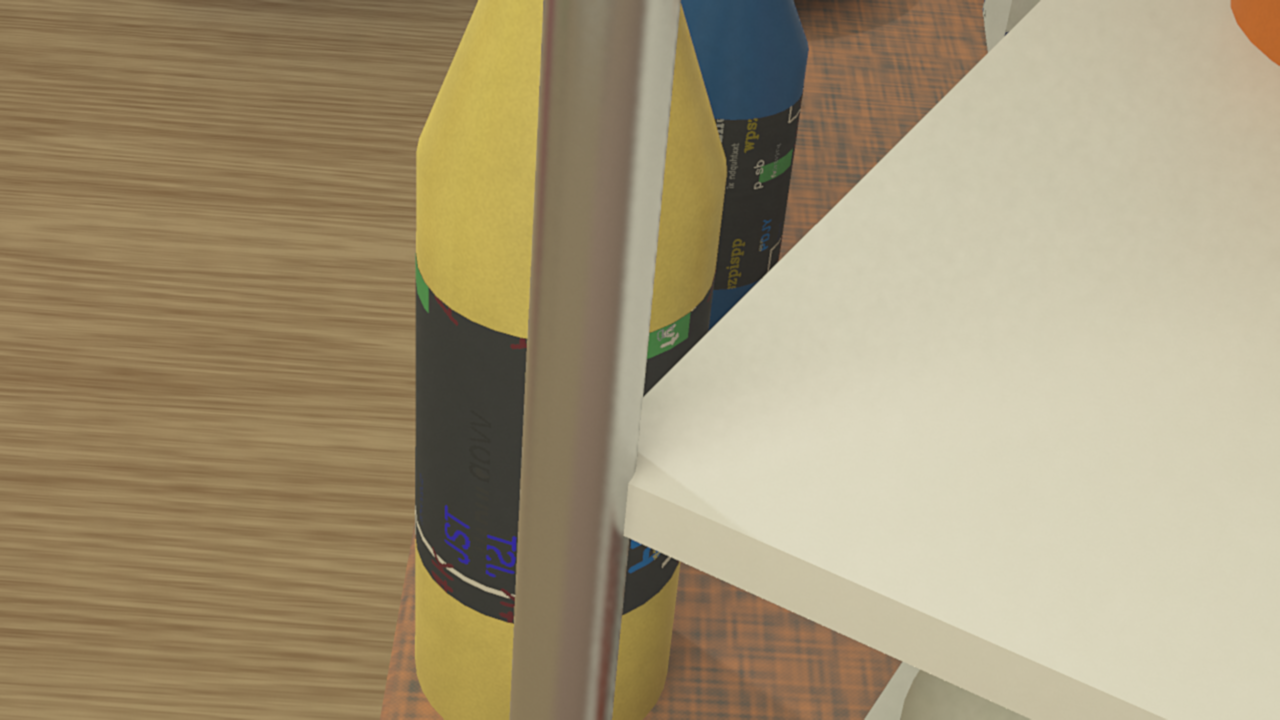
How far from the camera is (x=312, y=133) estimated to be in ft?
6.360

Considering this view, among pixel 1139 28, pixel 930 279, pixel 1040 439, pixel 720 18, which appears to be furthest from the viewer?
pixel 720 18

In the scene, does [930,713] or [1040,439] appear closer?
[1040,439]

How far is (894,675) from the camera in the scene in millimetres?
431

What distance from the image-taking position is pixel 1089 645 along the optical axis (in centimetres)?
19.7

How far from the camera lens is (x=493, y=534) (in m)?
0.378

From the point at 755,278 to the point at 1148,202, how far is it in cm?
27.7

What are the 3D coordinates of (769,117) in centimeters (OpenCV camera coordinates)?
(3.6, -6.7, 51.2)

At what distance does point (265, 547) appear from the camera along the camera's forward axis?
1429mm

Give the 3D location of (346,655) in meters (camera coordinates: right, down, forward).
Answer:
(-0.214, 0.216, 1.344)

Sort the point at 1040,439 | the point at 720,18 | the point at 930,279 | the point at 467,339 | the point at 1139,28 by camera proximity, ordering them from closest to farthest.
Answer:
the point at 1040,439 → the point at 930,279 → the point at 1139,28 → the point at 467,339 → the point at 720,18

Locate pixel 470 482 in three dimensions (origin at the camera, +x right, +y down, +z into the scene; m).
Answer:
(-0.034, 0.025, 0.373)

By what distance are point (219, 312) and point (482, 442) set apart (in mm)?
1354

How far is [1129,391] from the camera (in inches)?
9.21

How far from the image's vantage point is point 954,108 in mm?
291

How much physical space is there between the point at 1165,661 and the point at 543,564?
2.79 inches

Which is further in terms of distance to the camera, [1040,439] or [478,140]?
[478,140]

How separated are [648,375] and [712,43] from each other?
0.168 metres

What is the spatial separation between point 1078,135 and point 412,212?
5.166 feet

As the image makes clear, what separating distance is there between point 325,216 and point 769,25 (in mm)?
1357

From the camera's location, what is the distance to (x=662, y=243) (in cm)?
33.9

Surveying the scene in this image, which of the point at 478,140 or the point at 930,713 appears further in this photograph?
the point at 930,713

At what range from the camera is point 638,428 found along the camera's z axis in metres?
0.209
